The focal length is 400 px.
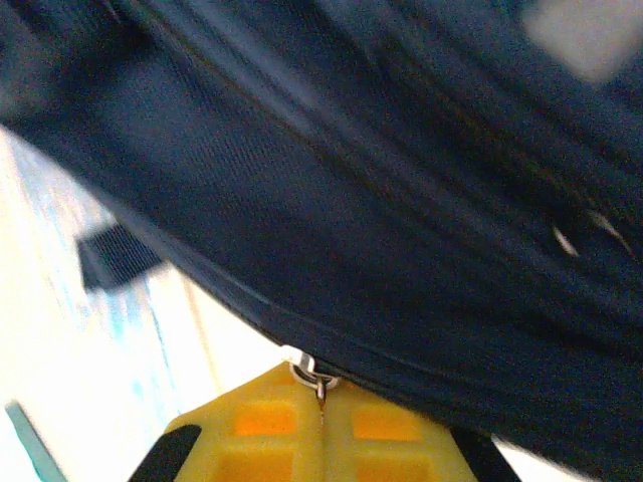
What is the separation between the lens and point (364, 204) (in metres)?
0.128

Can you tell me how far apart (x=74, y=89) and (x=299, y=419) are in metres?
0.164

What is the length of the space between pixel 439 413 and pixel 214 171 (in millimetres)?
106

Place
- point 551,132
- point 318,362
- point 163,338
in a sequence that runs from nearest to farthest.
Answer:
1. point 318,362
2. point 551,132
3. point 163,338

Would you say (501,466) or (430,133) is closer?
(501,466)

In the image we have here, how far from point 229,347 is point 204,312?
0.019m

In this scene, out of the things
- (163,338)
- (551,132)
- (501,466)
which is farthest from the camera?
(163,338)

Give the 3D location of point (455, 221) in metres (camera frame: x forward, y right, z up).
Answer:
(0.119, 0.041, 0.006)

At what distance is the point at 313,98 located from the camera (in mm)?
126

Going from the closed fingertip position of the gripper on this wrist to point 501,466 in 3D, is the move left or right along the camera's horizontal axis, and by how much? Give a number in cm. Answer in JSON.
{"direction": "right", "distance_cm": 2.4}

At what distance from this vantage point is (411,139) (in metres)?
0.122

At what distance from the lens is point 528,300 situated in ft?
0.375

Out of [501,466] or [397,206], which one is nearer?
[501,466]

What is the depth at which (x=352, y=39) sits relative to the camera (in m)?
0.127

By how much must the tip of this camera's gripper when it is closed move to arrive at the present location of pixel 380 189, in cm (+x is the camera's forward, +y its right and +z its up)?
(3.1, 1.8, 5.0)

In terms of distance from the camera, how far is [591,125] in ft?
0.358

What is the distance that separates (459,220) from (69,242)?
179 millimetres

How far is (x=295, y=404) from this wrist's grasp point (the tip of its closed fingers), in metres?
0.024

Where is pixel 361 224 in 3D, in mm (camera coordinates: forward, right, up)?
(127, 13, 5)

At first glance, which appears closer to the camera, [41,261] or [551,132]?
[551,132]

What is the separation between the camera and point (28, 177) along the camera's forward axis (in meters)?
0.195

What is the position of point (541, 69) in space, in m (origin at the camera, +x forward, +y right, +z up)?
(0.111, 0.063, 0.048)

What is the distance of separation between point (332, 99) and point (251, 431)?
9.7 centimetres

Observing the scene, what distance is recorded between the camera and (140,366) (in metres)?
0.186

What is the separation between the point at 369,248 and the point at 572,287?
0.059 meters

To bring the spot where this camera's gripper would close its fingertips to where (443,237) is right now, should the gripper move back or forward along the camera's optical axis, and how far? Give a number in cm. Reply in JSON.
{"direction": "forward", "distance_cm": 2.7}

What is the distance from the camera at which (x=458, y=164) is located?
12.1cm
